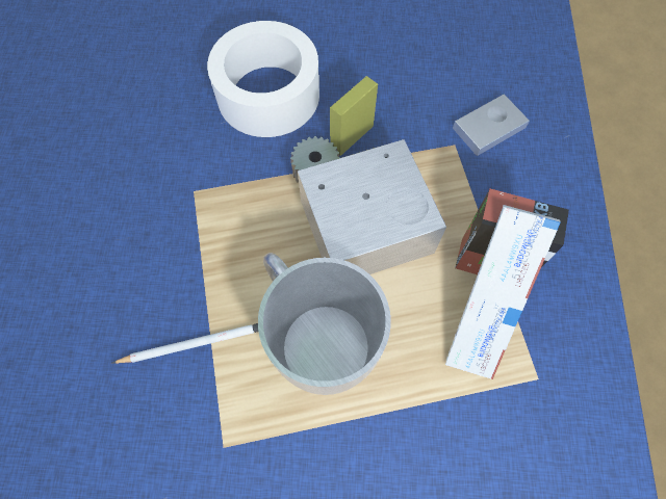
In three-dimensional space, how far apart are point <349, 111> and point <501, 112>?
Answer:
6.8 in.
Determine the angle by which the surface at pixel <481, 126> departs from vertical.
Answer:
90°.
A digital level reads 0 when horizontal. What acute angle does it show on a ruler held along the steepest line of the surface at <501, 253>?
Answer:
48°.
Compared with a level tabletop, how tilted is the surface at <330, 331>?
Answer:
0°.
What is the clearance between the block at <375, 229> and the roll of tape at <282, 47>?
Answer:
3.2 in.
